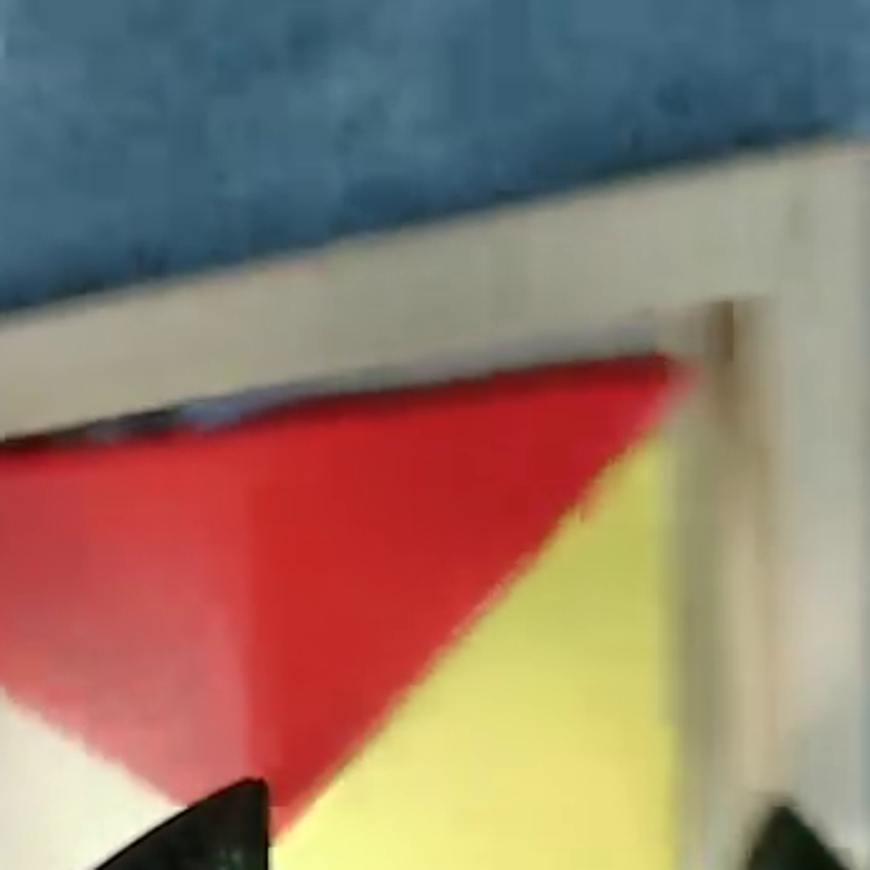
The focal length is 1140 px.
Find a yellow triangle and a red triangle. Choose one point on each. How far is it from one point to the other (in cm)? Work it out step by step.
Yellow triangle: pixel (484, 863), depth ≈ 12.9 cm
Red triangle: pixel (213, 603), depth ≈ 11.6 cm
Difference in the image plane ≈ 4.1 cm
Depth difference = 12.9 - 11.6 = 1.3 cm
Straight-line distance = sqrt(difference in the image plane^2 + depth difference^2) = sqrt(4.1^2 + 1.3^2) = 4.3 cm
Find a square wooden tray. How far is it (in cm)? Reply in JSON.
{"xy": [742, 264], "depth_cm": 9.6}
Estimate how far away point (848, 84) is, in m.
0.10
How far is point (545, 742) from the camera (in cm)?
12.0
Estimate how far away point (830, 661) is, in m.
0.11
